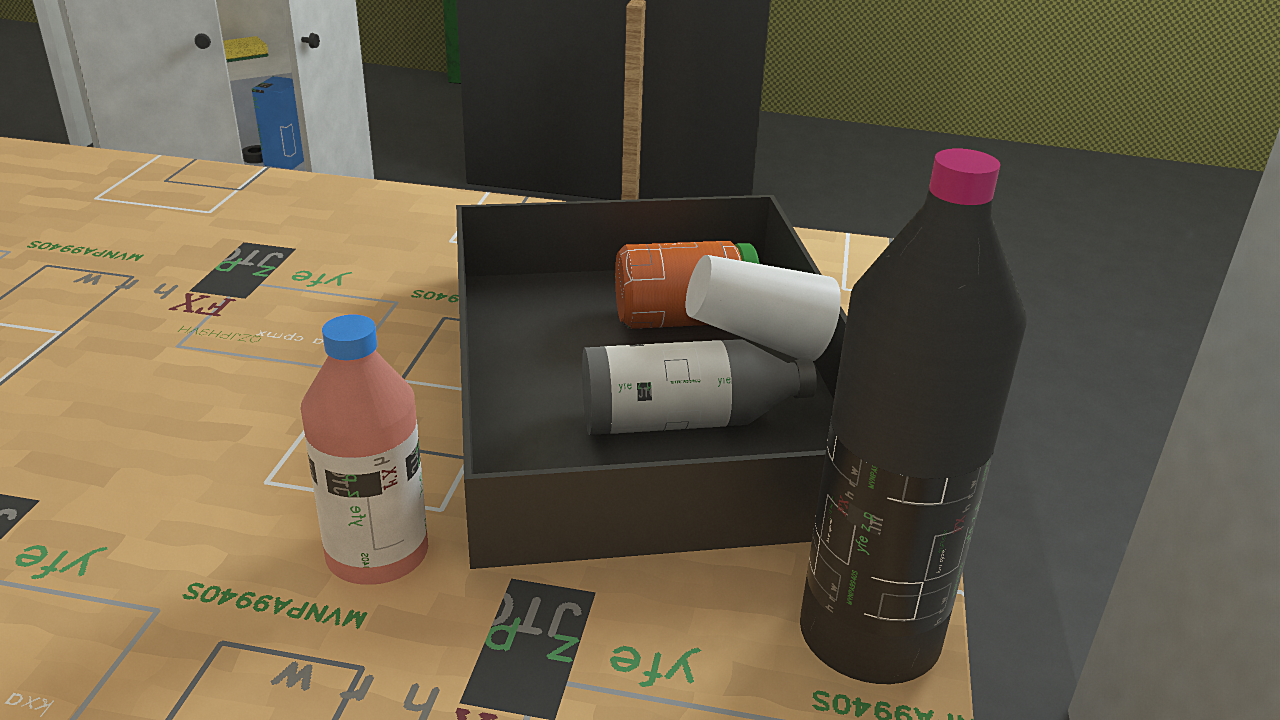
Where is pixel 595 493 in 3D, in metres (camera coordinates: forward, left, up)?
(0.700, 0.028, -0.085)

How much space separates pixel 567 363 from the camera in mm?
925

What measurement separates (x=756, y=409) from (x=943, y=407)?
11.48 inches

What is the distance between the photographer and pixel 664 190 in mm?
2748

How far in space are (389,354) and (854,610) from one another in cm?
47.7

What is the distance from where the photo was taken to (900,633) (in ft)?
2.056

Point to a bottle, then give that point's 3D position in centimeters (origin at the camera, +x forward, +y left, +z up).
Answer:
(913,431), at (55.2, -13.7, -3.6)

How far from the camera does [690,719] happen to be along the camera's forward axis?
2.046 ft

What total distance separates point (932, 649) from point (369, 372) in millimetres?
368

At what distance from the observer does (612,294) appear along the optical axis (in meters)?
1.026

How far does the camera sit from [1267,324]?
3.286 feet

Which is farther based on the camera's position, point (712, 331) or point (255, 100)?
point (255, 100)

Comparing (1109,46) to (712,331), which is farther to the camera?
(1109,46)

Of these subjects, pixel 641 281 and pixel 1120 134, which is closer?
pixel 641 281

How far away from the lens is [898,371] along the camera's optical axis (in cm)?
53.9

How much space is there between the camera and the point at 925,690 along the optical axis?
0.647 meters

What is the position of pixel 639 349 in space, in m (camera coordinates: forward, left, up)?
(0.823, 0.000, 0.008)

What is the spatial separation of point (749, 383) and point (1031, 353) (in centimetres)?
159.0
